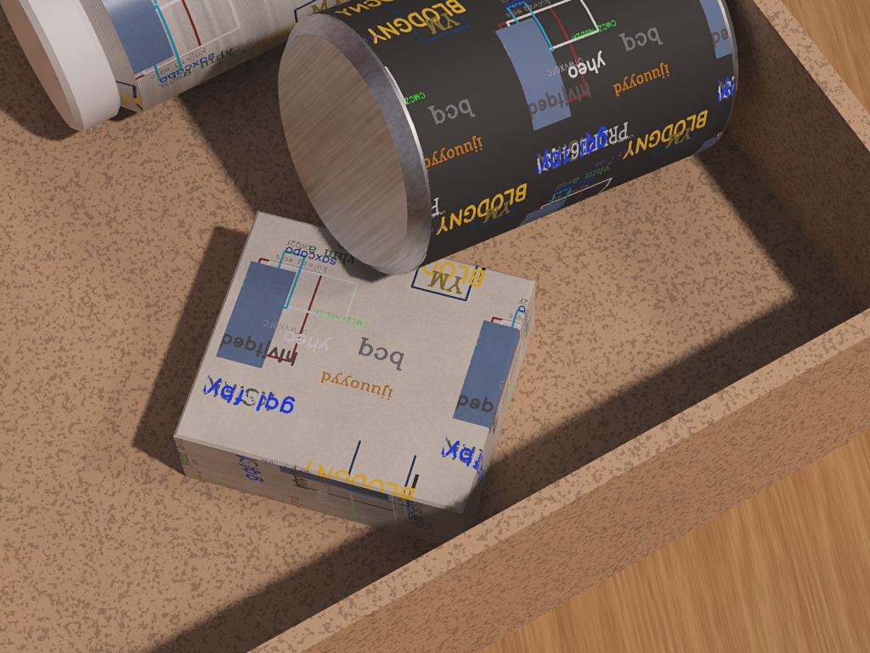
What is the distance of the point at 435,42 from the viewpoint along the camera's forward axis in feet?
1.99

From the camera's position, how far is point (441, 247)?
0.62 metres

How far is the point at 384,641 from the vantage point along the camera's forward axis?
0.59 m

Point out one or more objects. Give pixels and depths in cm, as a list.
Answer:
- can (493, 111): 60.7 cm

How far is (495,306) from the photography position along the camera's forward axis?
0.65 metres

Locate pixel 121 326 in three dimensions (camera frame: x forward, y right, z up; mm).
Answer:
(681, -91, 0)

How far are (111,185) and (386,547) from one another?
14.3cm

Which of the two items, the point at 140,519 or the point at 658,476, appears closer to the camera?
the point at 658,476

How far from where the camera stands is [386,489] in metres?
0.62

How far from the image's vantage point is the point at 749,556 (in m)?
0.65

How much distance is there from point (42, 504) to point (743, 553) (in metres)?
0.20

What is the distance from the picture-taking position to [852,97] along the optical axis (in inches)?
24.57

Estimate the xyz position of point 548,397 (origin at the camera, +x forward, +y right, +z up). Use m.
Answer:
(0.667, 0.032, -0.020)

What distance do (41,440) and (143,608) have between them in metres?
0.06

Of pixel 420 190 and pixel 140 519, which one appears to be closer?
pixel 420 190

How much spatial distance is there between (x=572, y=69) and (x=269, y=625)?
0.17m

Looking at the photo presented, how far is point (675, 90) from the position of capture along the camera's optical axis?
63.5 centimetres

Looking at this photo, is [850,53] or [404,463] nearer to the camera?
[404,463]
